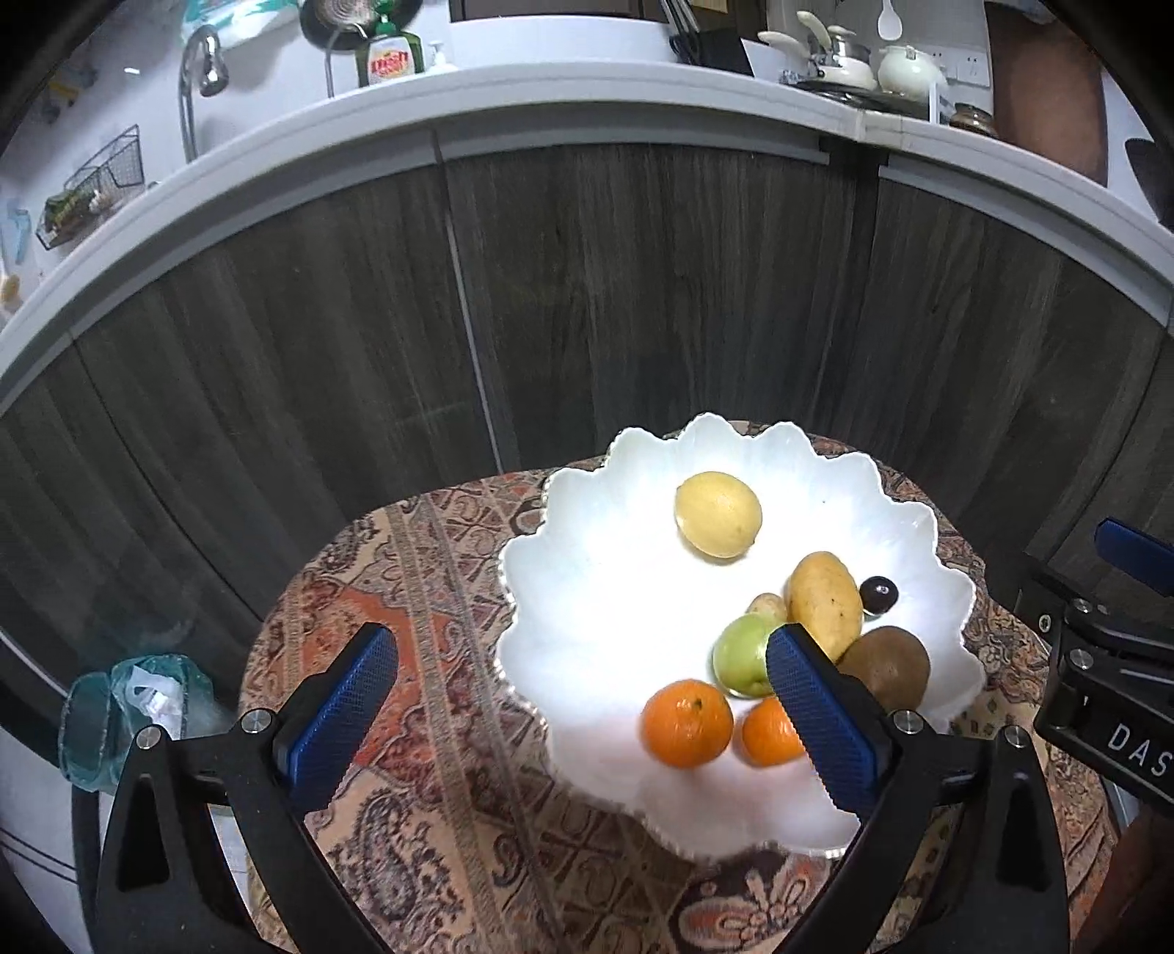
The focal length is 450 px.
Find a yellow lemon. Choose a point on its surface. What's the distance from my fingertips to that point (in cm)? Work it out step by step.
Where the fingertips would meet: at (581, 616), depth ≈ 13.1 cm
Yellow lemon: at (719, 511), depth ≈ 27.7 cm
Forward = object depth − fingertip depth = 27.7 − 13.1 = 14.6 cm
Right of the fingertips ≈ 8.7 cm
Down from the fingertips ≈ -2.6 cm
Distance = √(forward² + right² + down²) = √(14.6² + 8.7² + (-2.6)²) = 17.2 cm
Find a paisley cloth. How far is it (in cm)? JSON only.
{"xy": [446, 829], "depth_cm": 18.7}
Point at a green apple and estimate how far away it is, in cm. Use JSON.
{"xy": [739, 650], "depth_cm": 21.3}
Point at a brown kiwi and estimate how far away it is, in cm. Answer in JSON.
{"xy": [890, 660], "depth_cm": 17.8}
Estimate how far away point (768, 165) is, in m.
0.327
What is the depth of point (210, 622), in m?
0.474
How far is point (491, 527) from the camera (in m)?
0.345
